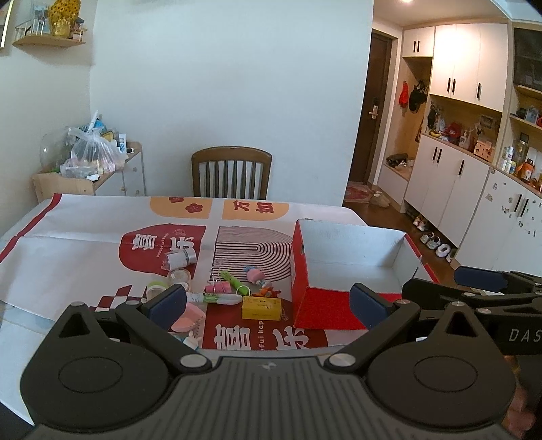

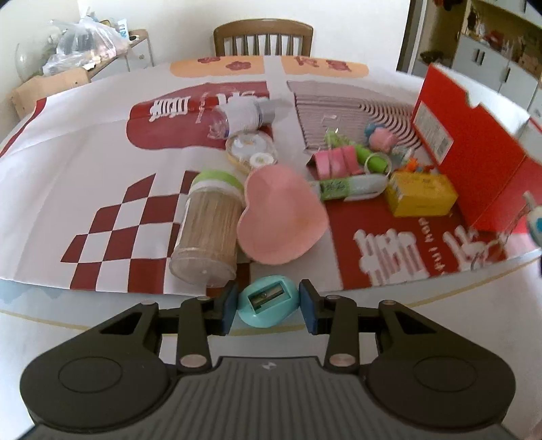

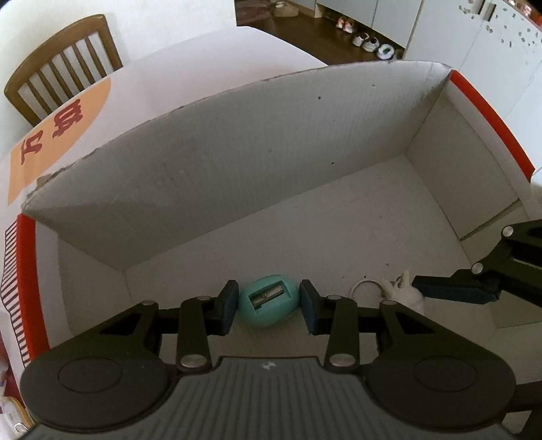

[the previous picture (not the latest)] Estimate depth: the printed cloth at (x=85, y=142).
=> 29.6 centimeters.
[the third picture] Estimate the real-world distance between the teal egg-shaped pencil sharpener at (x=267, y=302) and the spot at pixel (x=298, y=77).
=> 11.9 centimeters.
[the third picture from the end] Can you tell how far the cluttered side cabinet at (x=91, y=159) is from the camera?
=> 87.7 centimeters.
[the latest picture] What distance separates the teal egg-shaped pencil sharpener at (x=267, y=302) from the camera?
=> 13.9 centimeters.
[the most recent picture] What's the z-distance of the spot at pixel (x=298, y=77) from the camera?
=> 10.3 centimeters.
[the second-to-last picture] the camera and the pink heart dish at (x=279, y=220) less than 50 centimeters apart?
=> Yep.
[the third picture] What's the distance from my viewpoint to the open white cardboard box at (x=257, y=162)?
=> 14.4 centimeters.
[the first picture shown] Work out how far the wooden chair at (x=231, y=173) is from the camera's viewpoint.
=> 146.8 centimeters.
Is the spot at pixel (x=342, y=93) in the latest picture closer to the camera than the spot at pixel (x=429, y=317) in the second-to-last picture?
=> Yep.
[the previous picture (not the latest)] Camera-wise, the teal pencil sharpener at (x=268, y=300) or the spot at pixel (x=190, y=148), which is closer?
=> The teal pencil sharpener at (x=268, y=300).
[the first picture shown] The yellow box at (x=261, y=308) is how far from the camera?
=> 43.4 centimeters.
